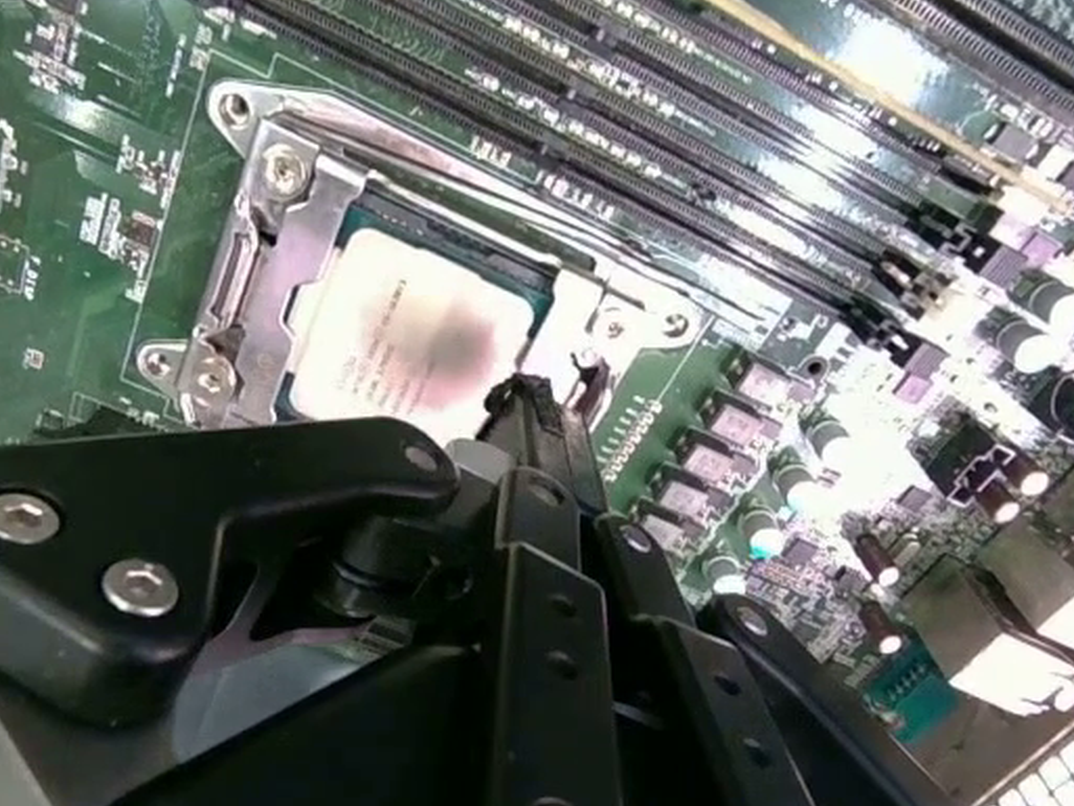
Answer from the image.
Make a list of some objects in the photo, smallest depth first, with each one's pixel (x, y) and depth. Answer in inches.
cylindrical capacitor: [1028, 348], 6.5 in
cylindrical capacitor: [832, 442], 7.0 in
cylindrical capacitor: [1022, 472], 7.0 in
cylindrical capacitor: [995, 499], 7.1 in
cylindrical capacitor: [794, 482], 7.2 in
cylindrical capacitor: [763, 534], 7.5 in
cylindrical capacitor: [871, 553], 7.7 in
cylindrical capacitor: [723, 572], 7.8 in
cylindrical capacitor: [884, 635], 8.0 in

